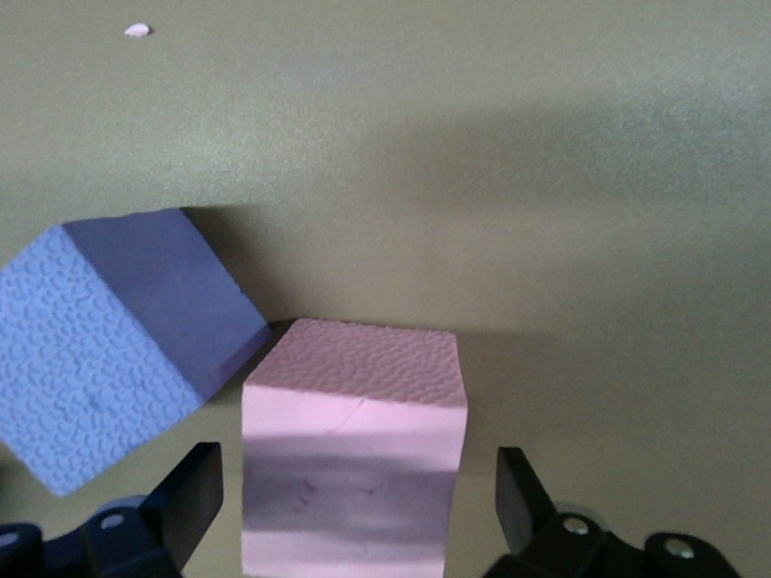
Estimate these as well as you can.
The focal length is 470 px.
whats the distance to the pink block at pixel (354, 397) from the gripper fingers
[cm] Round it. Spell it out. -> Six centimetres.
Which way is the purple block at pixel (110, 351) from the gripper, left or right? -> Left.
